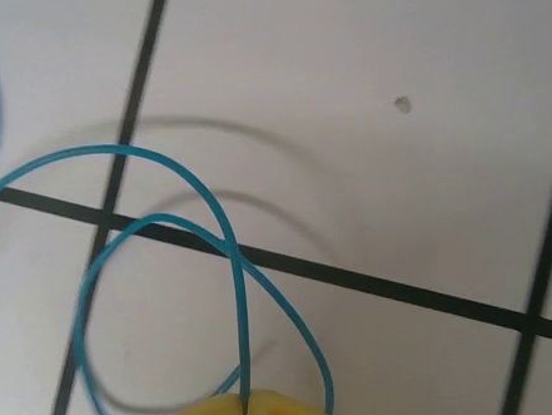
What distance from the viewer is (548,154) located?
0.113 m

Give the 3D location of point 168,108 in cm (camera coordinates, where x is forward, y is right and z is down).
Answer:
(11.9, -2.6, -2.4)

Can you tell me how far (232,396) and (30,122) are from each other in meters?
0.085

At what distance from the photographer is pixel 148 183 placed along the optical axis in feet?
0.387

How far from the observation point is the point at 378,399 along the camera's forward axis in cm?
11.0

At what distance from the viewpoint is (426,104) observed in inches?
4.56

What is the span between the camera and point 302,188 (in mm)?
116

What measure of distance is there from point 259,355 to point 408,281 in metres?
0.038

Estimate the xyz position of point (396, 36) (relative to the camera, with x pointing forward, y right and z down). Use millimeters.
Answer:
(118, 27, -39)

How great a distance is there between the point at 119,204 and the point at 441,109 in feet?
0.255

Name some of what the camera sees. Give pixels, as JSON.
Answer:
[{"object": "blue cable", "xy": [243, 321]}]

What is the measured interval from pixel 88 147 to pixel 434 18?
3.41 inches

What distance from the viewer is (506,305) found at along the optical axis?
0.111 meters

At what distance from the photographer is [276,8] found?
12.0 centimetres

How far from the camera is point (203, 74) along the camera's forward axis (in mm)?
120
